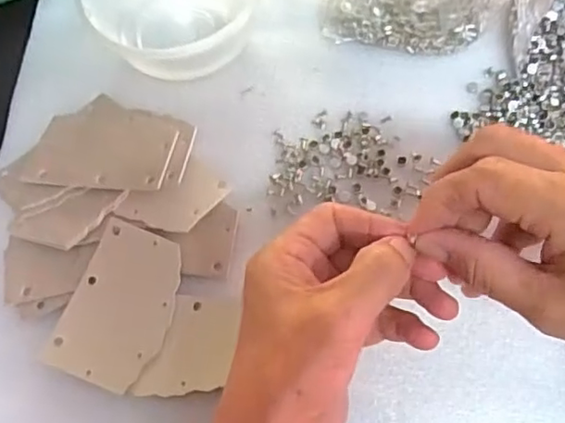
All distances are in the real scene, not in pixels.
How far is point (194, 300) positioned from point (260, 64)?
16.5cm

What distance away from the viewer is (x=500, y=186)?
219mm

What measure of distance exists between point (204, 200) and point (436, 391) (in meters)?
0.167

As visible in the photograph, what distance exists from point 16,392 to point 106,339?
0.051 metres

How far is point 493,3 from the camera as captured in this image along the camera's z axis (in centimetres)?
37.2

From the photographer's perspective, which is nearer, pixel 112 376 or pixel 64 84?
pixel 112 376

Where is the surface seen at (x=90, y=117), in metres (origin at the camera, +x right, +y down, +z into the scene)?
(-0.115, -0.056, 0.380)

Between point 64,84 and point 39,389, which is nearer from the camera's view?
point 39,389

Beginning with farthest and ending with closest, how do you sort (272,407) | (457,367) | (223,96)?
(223,96), (457,367), (272,407)

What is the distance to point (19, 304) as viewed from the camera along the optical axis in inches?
13.20

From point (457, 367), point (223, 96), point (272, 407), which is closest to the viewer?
point (272, 407)

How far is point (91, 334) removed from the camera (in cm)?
32.0

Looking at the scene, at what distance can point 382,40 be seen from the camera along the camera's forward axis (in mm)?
387

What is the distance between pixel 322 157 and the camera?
358mm

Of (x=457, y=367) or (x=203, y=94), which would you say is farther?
(x=203, y=94)

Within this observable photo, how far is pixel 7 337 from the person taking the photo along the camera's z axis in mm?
328

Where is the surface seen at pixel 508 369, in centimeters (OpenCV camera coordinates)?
(12.0, 8.4, 29.0)

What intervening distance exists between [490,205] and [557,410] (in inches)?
5.16

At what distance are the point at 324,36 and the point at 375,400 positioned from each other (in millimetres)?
238

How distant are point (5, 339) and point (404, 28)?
301 mm

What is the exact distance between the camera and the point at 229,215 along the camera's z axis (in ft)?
1.137

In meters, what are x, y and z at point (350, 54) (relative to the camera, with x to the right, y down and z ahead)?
(0.047, -0.102, 0.391)

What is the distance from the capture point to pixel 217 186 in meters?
0.347
